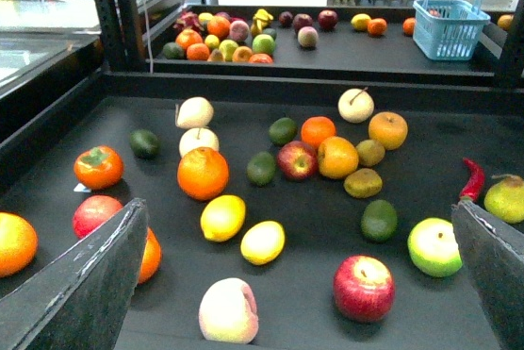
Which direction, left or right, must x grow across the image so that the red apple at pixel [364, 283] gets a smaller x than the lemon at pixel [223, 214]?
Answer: Left.
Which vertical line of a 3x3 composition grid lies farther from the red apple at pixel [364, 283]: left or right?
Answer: Left.
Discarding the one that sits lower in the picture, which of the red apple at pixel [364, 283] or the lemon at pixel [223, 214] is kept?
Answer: The lemon.
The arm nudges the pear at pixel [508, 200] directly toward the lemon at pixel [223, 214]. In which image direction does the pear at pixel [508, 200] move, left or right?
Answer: Left.
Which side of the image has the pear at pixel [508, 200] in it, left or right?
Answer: Right.
